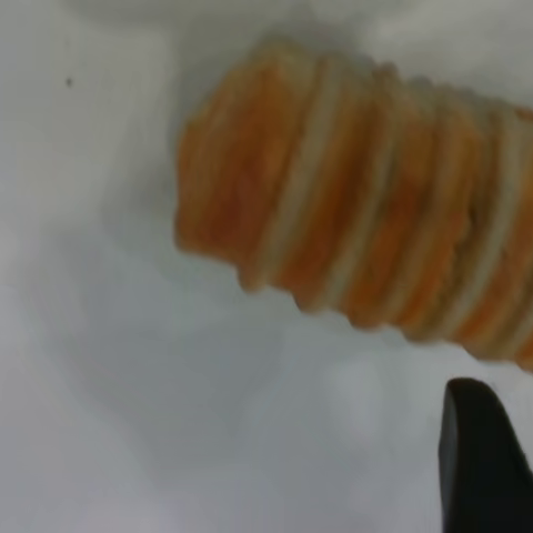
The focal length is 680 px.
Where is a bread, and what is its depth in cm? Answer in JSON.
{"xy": [424, 222], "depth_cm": 16.0}
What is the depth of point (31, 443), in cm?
21.9
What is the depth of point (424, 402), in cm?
23.1
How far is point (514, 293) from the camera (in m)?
0.170
